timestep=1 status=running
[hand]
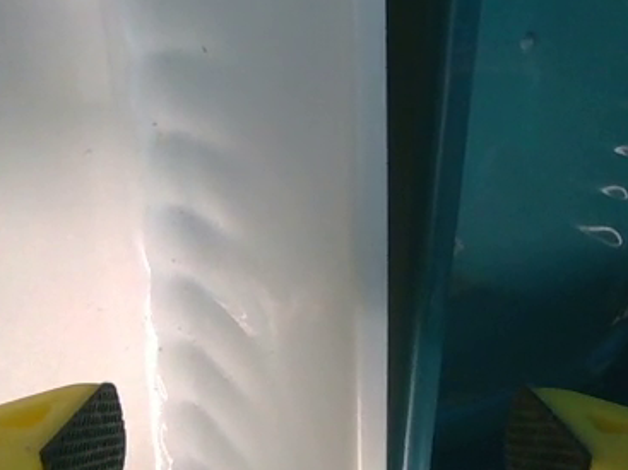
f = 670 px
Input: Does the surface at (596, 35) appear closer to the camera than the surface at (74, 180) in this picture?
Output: No
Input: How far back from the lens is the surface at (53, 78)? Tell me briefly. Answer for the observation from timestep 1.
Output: The depth at the surface at (53, 78) is 11.9 centimetres.
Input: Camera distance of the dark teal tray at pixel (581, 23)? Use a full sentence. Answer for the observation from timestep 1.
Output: The camera sees the dark teal tray at pixel (581, 23) at a depth of 18.3 centimetres.
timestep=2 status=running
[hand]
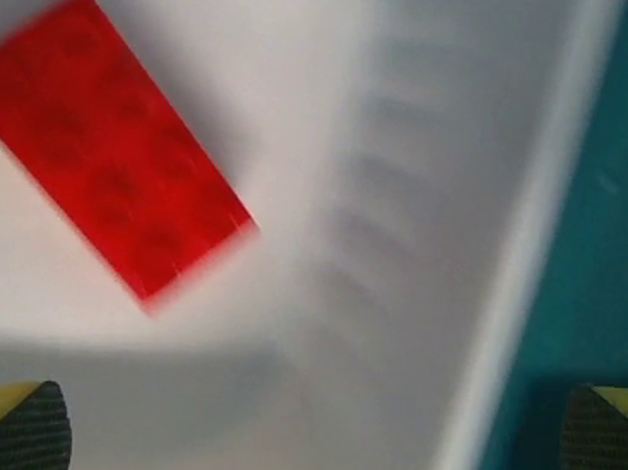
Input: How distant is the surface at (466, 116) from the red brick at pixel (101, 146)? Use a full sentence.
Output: Going straight from the red brick at pixel (101, 146) to the surface at (466, 116) covers 7.7 centimetres.
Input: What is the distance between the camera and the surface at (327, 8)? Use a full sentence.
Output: The range from the camera to the surface at (327, 8) is 16.2 centimetres.
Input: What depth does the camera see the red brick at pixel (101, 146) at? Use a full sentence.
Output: The camera's distance to the red brick at pixel (101, 146) comes out to 13.4 centimetres.
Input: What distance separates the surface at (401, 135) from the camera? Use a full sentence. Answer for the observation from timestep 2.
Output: The estimated depth of the surface at (401, 135) from the camera is 16.1 centimetres.
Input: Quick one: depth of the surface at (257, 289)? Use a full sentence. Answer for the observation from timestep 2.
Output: The camera sees the surface at (257, 289) at a depth of 17.9 centimetres.
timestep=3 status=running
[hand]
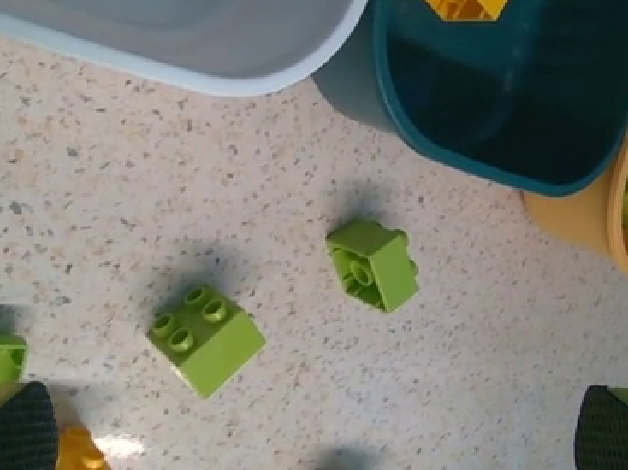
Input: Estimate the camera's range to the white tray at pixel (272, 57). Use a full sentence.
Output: From the look of it, the white tray at pixel (272, 57) is 20.2 centimetres from the camera.
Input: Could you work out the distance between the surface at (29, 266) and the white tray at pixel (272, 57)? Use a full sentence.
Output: The surface at (29, 266) and the white tray at pixel (272, 57) are 11.2 centimetres apart.
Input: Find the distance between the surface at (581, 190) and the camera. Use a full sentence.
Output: Seen from the camera, the surface at (581, 190) lies at a depth of 29.5 centimetres.
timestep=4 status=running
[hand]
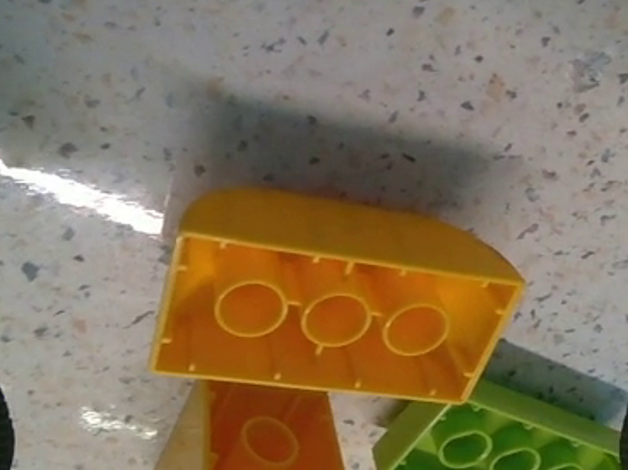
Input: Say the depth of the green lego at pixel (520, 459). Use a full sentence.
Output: The distance between the lens and the green lego at pixel (520, 459) is 17.3 centimetres.
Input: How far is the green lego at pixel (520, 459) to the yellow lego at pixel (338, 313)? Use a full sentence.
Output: distance from the green lego at pixel (520, 459) to the yellow lego at pixel (338, 313) is roughly 7.9 centimetres
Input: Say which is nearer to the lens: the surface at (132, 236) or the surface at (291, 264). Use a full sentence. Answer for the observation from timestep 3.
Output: The surface at (132, 236) and the surface at (291, 264) differ in depth, and the closer of them is the surface at (132, 236).
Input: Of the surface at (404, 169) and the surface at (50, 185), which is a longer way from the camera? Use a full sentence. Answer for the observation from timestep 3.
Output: Measured from the camera, the farther of the surface at (404, 169) and the surface at (50, 185) is the surface at (404, 169).
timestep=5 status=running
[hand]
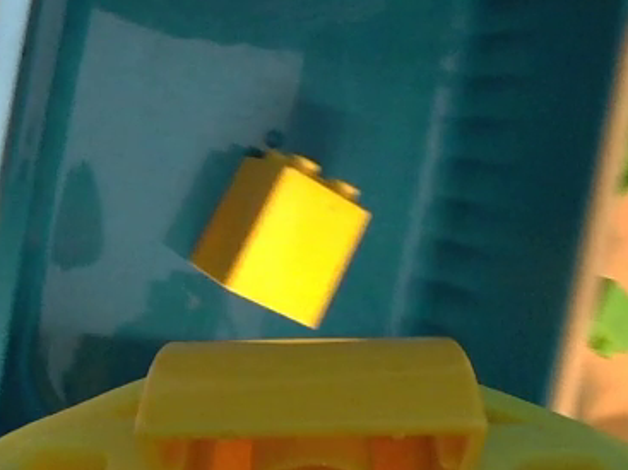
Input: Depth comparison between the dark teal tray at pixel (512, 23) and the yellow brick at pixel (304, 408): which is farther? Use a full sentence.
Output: Depth comparison of the dark teal tray at pixel (512, 23) and the yellow brick at pixel (304, 408): the farther is the dark teal tray.
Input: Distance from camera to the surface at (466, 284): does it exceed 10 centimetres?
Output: Yes
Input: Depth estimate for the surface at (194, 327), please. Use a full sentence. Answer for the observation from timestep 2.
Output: The range from the camera to the surface at (194, 327) is 17.5 centimetres.
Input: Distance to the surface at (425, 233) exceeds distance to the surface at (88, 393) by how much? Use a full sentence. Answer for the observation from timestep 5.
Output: How much farther the surface at (425, 233) is than the surface at (88, 393) from the camera: 4.8 centimetres.
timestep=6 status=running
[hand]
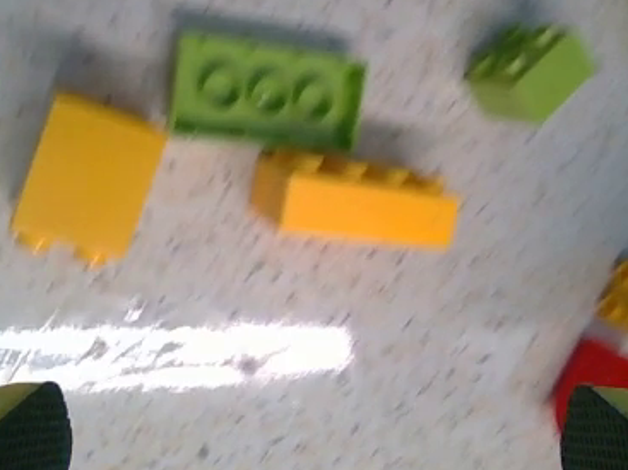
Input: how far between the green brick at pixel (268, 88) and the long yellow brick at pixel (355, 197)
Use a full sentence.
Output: Measured in 3D, the distance from the green brick at pixel (268, 88) to the long yellow brick at pixel (355, 197) is 4.5 centimetres.
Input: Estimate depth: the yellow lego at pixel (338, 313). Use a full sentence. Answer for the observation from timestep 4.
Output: The yellow lego at pixel (338, 313) has a depth from the camera of 12.5 centimetres.
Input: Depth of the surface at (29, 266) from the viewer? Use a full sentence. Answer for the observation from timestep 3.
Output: The distance between the lens and the surface at (29, 266) is 23.1 centimetres.
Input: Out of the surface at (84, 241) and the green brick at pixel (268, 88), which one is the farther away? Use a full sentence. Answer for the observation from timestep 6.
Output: Looking at the surface at (84, 241) and the green brick at pixel (268, 88), the one further back is the green brick at pixel (268, 88).
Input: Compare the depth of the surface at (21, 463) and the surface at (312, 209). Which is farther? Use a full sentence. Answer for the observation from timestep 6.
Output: For the surface at (21, 463) versus the surface at (312, 209), the deeper object is the surface at (312, 209).
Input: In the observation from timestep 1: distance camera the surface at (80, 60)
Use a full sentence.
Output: From where the picture was taken, the surface at (80, 60) is about 12.1 centimetres away.
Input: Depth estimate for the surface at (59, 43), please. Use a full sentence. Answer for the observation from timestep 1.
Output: The z-distance from the camera to the surface at (59, 43) is 11.8 centimetres.
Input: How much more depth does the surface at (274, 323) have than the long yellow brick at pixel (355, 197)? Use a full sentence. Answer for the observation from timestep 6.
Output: The front-to-back separation from the long yellow brick at pixel (355, 197) back to the surface at (274, 323) is 3.8 centimetres.
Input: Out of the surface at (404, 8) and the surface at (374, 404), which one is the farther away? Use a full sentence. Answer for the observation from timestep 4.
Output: Comparing the surface at (374, 404) and the surface at (404, 8), the more distant object is the surface at (374, 404).
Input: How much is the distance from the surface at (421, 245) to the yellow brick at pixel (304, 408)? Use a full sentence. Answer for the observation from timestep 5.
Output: The 3D distance between the surface at (421, 245) and the yellow brick at pixel (304, 408) comes to 19.0 centimetres.
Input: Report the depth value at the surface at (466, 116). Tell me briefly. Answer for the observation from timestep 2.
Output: The depth of the surface at (466, 116) is 14.3 centimetres.
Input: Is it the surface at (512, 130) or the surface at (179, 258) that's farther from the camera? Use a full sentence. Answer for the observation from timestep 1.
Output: As for the surface at (512, 130) and the surface at (179, 258), the farther away is the surface at (512, 130).
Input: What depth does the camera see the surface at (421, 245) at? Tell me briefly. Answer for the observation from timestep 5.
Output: The surface at (421, 245) is at a depth of 25.0 centimetres.
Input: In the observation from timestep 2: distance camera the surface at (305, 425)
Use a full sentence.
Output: Looking through the camera, the surface at (305, 425) is about 17.5 centimetres away.
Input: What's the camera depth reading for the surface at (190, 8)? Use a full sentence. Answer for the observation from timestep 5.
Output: From the look of it, the surface at (190, 8) is 19.5 centimetres from the camera.
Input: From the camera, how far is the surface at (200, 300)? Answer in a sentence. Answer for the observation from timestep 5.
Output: The camera's distance to the surface at (200, 300) comes out to 21.4 centimetres.
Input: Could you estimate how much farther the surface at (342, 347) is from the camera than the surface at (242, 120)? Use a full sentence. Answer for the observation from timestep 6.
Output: Relative to the surface at (242, 120), the surface at (342, 347) is further back by 5.1 centimetres.
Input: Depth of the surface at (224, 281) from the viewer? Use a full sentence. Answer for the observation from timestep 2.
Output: The camera sees the surface at (224, 281) at a depth of 17.4 centimetres.
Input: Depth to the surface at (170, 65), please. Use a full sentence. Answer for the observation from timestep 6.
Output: Relative to the camera, the surface at (170, 65) sits at a depth of 20.7 centimetres.
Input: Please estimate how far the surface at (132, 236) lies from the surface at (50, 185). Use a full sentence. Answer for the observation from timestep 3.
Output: The estimated distance from the surface at (50, 185) to the surface at (132, 236) is 3.7 centimetres.
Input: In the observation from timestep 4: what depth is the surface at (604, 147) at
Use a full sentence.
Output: Looking through the camera, the surface at (604, 147) is about 13.6 centimetres away.
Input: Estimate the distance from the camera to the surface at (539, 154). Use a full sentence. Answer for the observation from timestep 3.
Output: The distance from the camera to the surface at (539, 154) is 31.5 centimetres.
